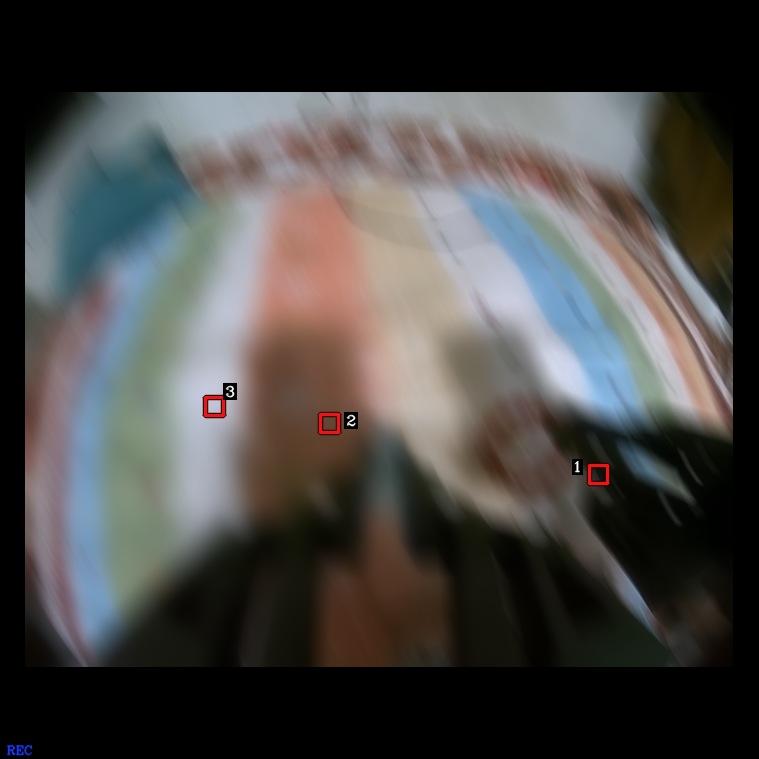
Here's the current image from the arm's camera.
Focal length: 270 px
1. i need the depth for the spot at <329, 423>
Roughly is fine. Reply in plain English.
Along the camera's viewing axis, the spot at <329, 423> is 20 cm out.
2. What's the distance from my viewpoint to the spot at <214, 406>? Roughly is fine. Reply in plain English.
The distance between the lens and the spot at <214, 406> is 19 cm.
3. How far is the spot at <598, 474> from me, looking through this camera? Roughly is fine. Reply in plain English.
The estimated depth of the spot at <598, 474> from the camera is 9 cm.
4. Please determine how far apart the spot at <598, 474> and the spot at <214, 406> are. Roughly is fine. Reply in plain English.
Straight-line distance, the spot at <598, 474> to the spot at <214, 406>: 26 cm.
